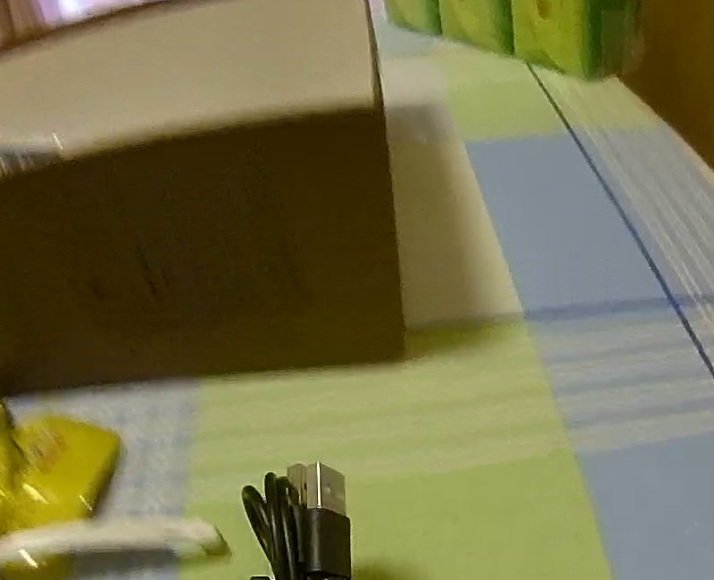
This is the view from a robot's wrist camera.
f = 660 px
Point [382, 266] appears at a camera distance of 24.9 cm.
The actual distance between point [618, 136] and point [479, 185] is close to 12.2 cm.
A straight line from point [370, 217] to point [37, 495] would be 16.4 cm long.
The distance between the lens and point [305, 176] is 22.4 cm.
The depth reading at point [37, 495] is 23.0 cm.
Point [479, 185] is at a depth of 38.8 cm.
